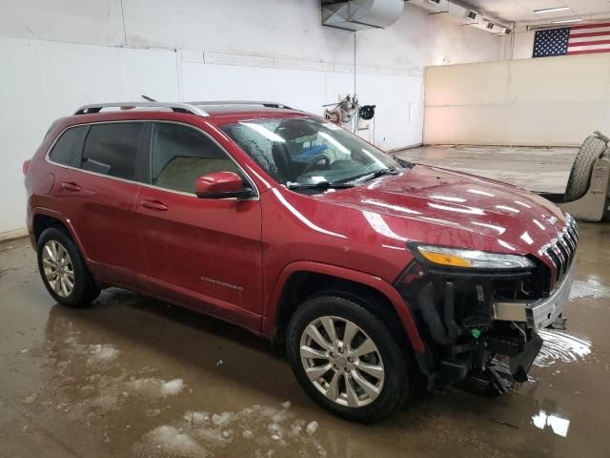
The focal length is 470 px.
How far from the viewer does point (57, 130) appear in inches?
144

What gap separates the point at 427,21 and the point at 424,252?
15.1 metres

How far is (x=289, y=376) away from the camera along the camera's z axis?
281cm

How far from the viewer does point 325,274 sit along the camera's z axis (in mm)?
2250

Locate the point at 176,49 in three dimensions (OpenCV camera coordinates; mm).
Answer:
(-2046, -2867, 7438)

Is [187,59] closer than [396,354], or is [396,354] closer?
[396,354]

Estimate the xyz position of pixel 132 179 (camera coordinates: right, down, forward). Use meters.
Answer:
(-1.12, -0.32, 3.04)

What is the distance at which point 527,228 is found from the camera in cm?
220

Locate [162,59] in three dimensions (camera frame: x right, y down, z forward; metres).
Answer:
(-2.21, -2.63, 7.24)

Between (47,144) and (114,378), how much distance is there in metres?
2.01

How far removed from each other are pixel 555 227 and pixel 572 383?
3.16 feet

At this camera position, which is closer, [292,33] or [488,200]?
[488,200]

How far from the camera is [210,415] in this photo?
8.09 feet

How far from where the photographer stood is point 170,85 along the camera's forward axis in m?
7.47

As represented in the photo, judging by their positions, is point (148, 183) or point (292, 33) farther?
point (292, 33)

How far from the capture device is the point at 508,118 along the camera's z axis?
14.0 m

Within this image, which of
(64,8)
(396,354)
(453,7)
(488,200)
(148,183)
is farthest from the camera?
(453,7)

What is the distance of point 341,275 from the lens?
2164 millimetres

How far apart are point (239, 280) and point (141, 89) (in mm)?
5520

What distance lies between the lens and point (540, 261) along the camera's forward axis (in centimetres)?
203

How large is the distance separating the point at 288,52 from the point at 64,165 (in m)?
7.05

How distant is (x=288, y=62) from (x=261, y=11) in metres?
1.16

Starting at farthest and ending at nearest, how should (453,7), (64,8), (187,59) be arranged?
(453,7)
(187,59)
(64,8)
